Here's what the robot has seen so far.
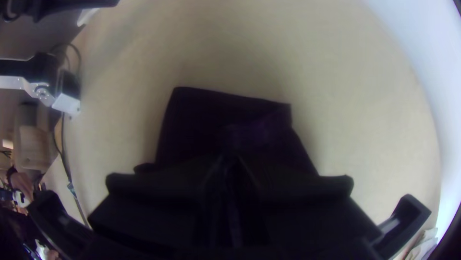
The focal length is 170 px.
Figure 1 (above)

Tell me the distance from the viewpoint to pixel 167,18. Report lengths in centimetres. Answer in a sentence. The depth at pixel 167,18 is 24.8cm.
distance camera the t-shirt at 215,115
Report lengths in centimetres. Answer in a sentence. Along the camera's viewing axis, the t-shirt at 215,115 is 17.6cm out.
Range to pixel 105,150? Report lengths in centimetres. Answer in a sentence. The distance between the lens and pixel 105,150 is 20.3cm.
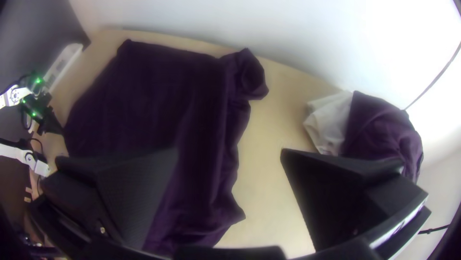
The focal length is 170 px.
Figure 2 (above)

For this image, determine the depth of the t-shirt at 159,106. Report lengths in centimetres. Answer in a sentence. Along the camera's viewing axis, the t-shirt at 159,106 is 37.6cm out.
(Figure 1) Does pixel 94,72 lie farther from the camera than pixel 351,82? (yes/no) Yes
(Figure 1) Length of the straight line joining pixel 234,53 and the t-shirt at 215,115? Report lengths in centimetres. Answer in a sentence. The real-world distance between pixel 234,53 and the t-shirt at 215,115 is approximately 9.2cm.
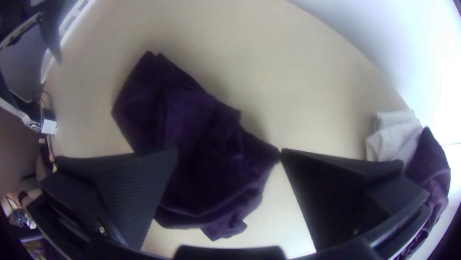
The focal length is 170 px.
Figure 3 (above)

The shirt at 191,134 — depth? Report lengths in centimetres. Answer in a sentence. In camera coordinates, the shirt at 191,134 has a depth of 16.9cm.
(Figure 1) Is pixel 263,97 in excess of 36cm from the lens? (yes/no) No
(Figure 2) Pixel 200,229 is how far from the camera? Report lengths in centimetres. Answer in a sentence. Pixel 200,229 is at a depth of 24.3cm.
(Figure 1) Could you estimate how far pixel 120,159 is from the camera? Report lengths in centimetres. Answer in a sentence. The photo places pixel 120,159 at a depth of 19.7cm.
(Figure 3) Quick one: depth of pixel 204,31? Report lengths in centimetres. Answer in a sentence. The z-distance from the camera to pixel 204,31 is 29.4cm.
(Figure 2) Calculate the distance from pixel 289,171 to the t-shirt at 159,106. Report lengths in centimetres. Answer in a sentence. The Euclidean distance from pixel 289,171 to the t-shirt at 159,106 measures 35.7cm.
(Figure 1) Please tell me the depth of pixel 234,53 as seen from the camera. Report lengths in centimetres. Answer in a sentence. In camera coordinates, pixel 234,53 has a depth of 21.3cm.
